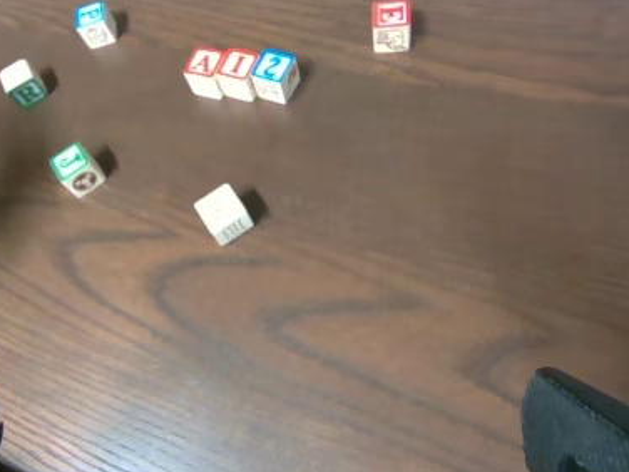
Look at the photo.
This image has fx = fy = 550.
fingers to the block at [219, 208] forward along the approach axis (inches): 12
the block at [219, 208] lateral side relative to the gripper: left
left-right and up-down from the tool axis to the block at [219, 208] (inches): left 1, then down 4
